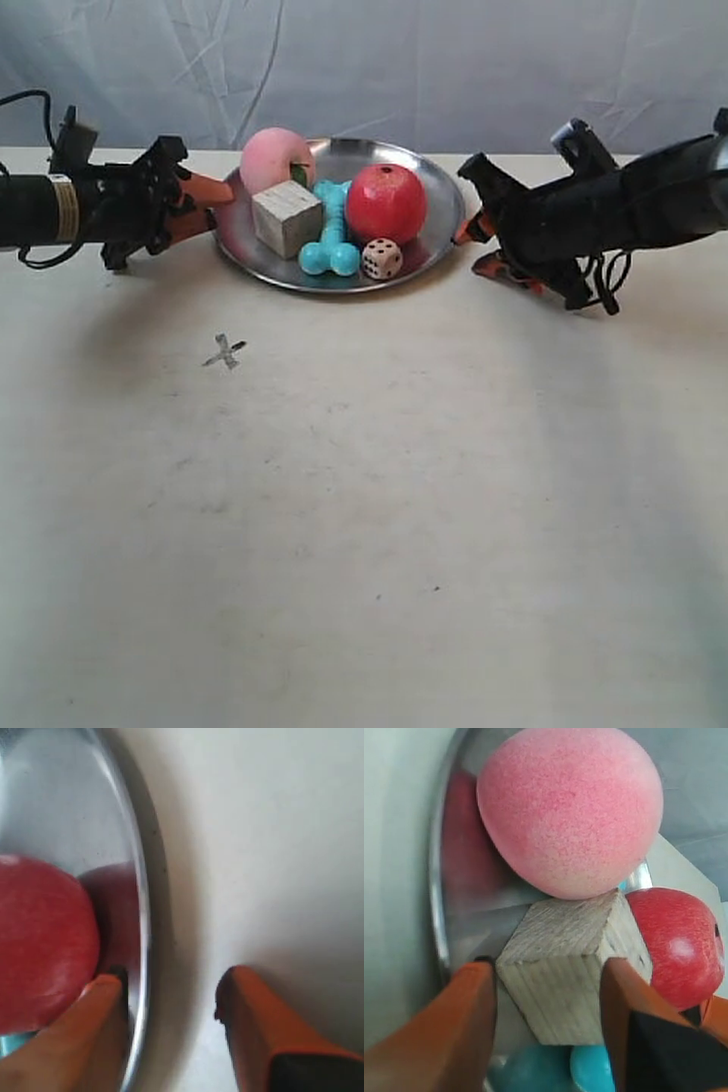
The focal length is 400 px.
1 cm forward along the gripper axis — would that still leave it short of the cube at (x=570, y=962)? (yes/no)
yes

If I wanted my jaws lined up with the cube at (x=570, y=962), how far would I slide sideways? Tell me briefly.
Should be 0.7 cm right.

